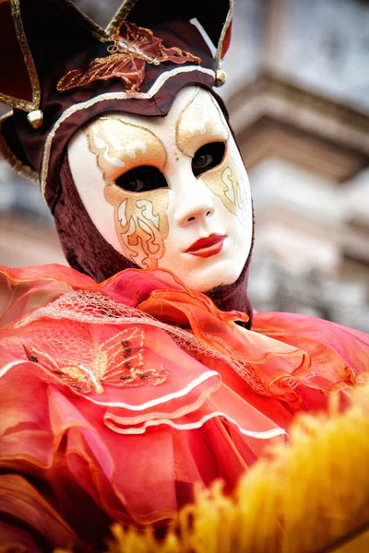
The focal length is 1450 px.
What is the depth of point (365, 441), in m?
1.207
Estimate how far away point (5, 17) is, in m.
1.474
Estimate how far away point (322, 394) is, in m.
1.387
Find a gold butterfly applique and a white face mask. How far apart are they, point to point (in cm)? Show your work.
Gold butterfly applique: at (104, 364), depth ≈ 132.1 cm
White face mask: at (168, 190), depth ≈ 142.9 cm
Offset across the image ≈ 17.5 cm
Depth offset = 142.9 − 132.1 = 10.8 cm
Total distance = √(offset across the image² + depth offset²) = √(17.5² + 10.8²) = 20.6 cm
